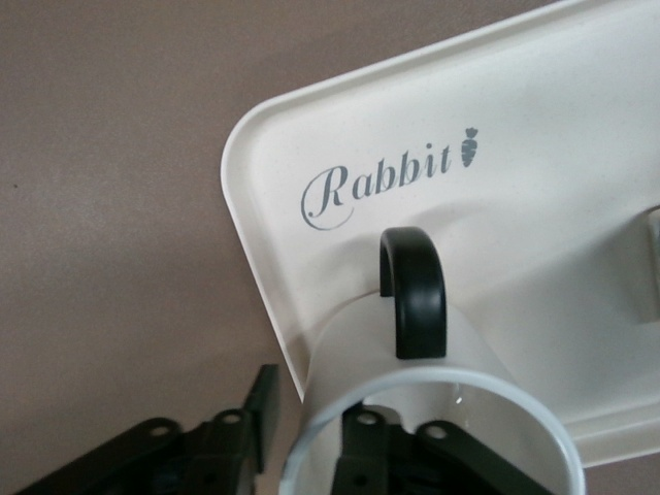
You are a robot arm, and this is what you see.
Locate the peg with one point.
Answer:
Peg not found
Locate a white cup with one point.
Answer:
column 413, row 365
What distance is there between the spot at column 302, row 436 and the spot at column 320, row 188?
Answer:
10.9 centimetres
